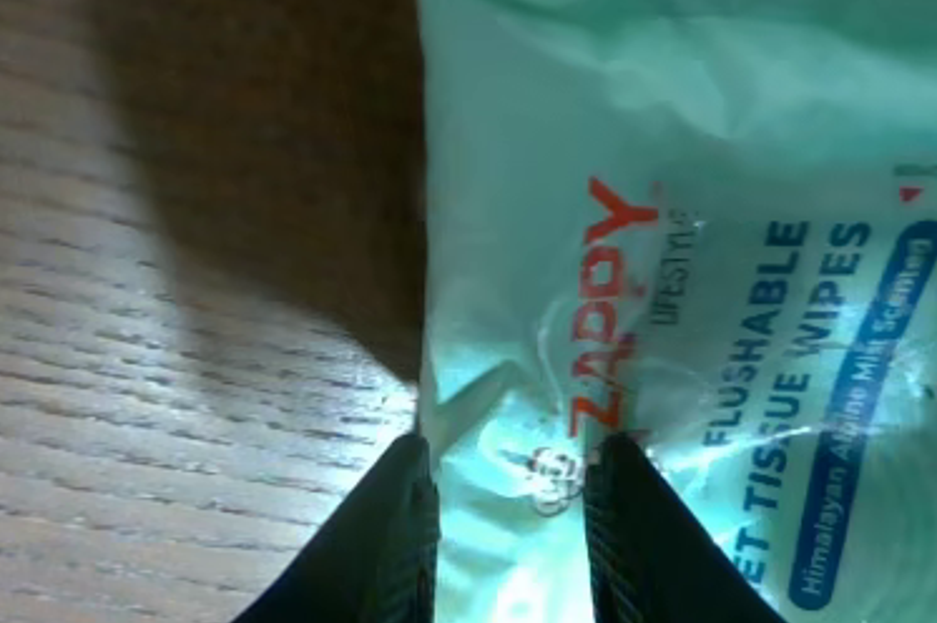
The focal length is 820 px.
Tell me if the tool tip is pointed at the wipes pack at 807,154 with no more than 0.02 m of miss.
No

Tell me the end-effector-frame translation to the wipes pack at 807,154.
0.032 m right; 0.039 m up; 0.006 m forward

